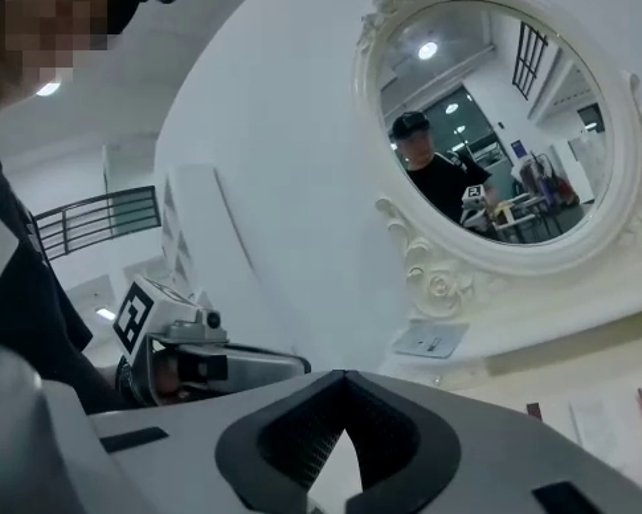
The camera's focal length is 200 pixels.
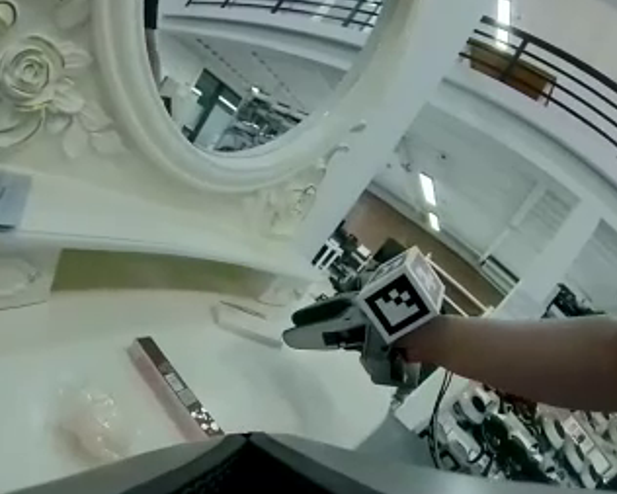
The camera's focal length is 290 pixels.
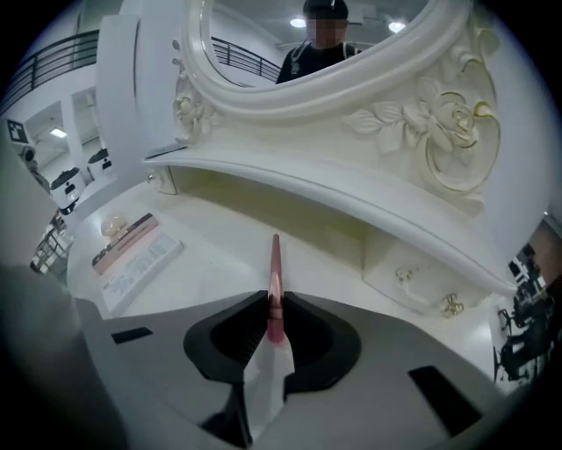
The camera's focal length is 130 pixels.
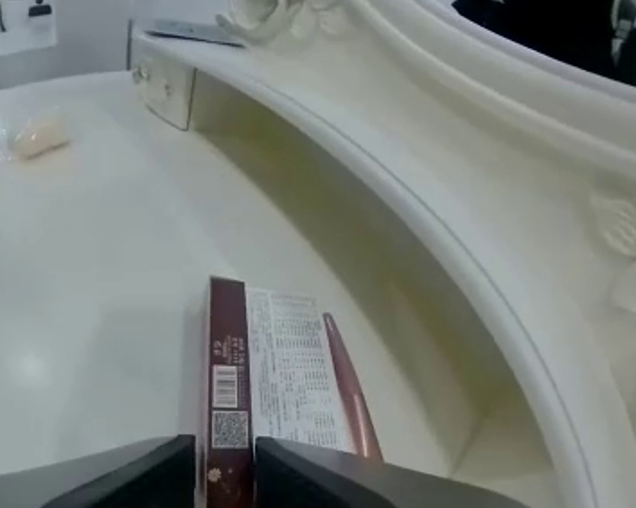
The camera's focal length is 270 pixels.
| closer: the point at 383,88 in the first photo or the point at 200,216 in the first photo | The point at 383,88 in the first photo |
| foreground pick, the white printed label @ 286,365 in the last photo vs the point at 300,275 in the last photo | The white printed label @ 286,365 in the last photo |
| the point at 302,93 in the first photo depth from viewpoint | 22.8 inches |
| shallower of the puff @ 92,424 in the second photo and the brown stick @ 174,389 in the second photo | The puff |
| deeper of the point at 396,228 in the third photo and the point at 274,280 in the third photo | The point at 274,280 in the third photo |
